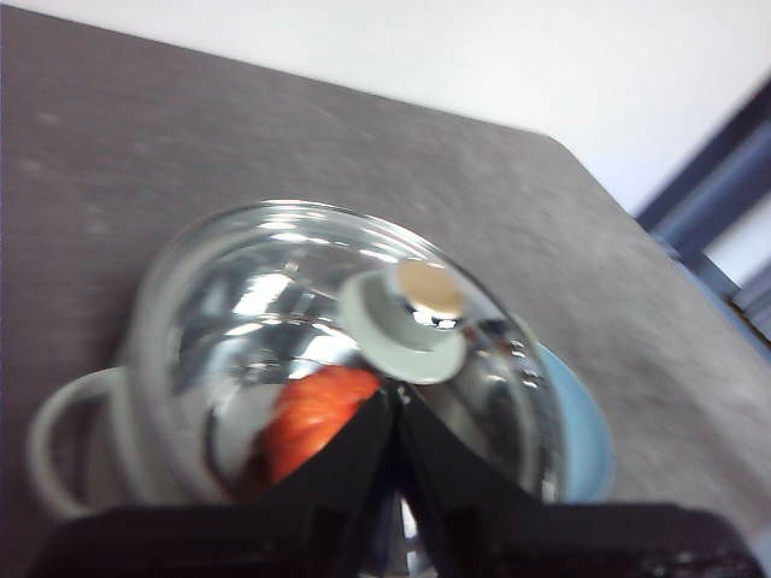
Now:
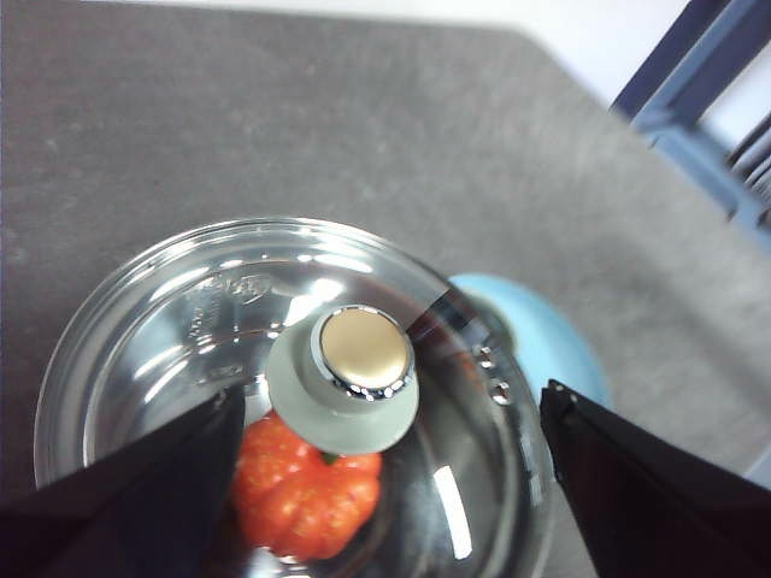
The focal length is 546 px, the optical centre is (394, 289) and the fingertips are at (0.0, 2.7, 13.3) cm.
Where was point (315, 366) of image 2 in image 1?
[389, 299]
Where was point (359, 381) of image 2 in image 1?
[426, 311]
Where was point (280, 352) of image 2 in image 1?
[351, 296]
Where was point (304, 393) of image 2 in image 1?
[372, 325]
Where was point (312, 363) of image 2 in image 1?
[387, 295]
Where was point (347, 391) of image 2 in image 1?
[416, 318]
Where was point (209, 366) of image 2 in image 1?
[264, 341]
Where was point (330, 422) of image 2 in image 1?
[394, 350]
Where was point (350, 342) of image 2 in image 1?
[420, 285]
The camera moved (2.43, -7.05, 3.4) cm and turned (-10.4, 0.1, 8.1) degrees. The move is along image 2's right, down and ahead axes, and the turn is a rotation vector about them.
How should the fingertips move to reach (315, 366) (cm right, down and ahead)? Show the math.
Match in image 1: (389, 299)
Lens distortion: small
Without the rotation = (389, 299) rotated by (10.4, -0.1, -8.1) degrees = (382, 200)
Disparity in y = 200 − 366 = -166 px
Pixels from centre = 200 − 289 = -89 px
Depth = (focal length × move down − pixels from centre × move ahead) ÷ disparity = (546 × (-7.05) − (-89) × 3.4) ÷ (-166) = (-3849.3 − (-302.6)) ÷ (-166) = -3546.7 ÷ (-166) = 21.4 cm
Right of the camera = (x − centre x) × depth ÷ focal length = (315 − 394) × 21.4 ÷ 546 = -3.1 cm
Down from the camera = (y − centre y) × depth ÷ focal length = (366 − 289) × 21.4 ÷ 546 = 3.0 cm
From the fingertips = (right, down, depth) − fingertips = (-3.1, 3.0, 21.4) − (0.0, 2.7, 13.3) = (-3.1, 0.3, 8.1) cm
Between the fingers? no
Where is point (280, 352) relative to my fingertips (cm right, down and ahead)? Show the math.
Match in image 1: (351, 296)
Lens distortion: small
Without the rotation = (351, 296) rotated by (10.4, -0.1, -8.1) degrees = (344, 203)
Disparity in y = 203 − 352 = -149 px
Pixels from centre = 203 − 289 = -86 px
Depth = (focal length × move down − pixels from centre × move ahead) ÷ disparity = (546 × (-7.05) − (-86) × 3.4) ÷ (-149) = (-3849.3 − (-292.4)) ÷ (-149) = -3556.9 ÷ (-149) = 23.9 cm
Right of the camera = (x − centre x) × depth ÷ focal length = (280 − 394) × 23.9 ÷ 546 = -5.0 cm
Down from the camera = (y − centre y) × depth ÷ focal length = (352 − 289) × 23.9 ÷ 546 = 2.8 cm
From the fingertips = (right, down, depth) − fingertips = (-5.0, 2.8, 23.9) − (0.0, 2.7, 13.3) = (-5.0, 0.1, 10.6) cm
Between the fingers? no
